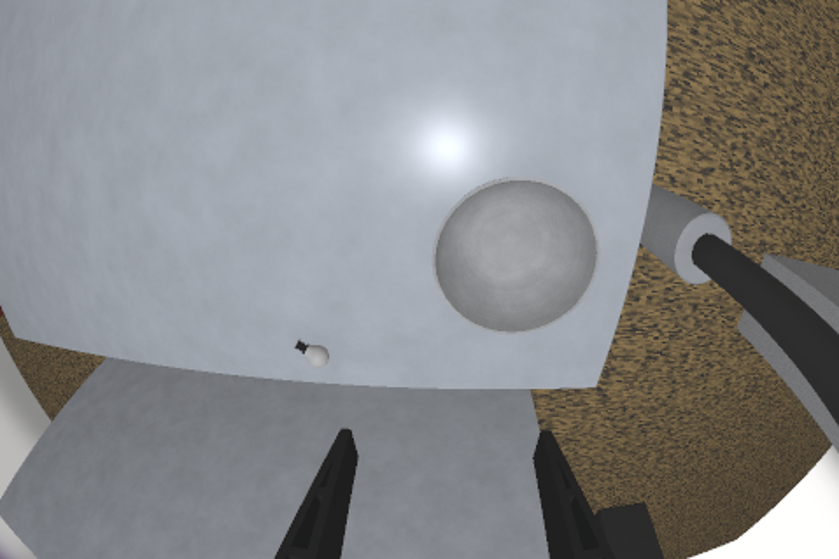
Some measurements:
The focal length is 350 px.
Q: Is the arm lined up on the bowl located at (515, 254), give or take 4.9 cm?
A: no
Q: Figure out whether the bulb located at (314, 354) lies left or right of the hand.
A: Relative to the gripper, the bulb located at (314, 354) is on the left.
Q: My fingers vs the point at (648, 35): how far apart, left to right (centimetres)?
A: The left/right displacement of the point at (648, 35) relative to the tool tip is 19.6 cm right.
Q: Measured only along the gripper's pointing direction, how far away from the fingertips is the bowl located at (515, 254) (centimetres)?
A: The gripper's remaining advance to be level with the bowl located at (515, 254) is 25.0 cm.
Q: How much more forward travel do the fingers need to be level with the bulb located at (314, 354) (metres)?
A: Measured along the approach axis, the fingertips are short of the bulb located at (314, 354) by 0.235 m.
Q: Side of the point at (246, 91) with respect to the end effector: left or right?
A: Aligning the TCP with the point at (246, 91) requires a shift to the left.
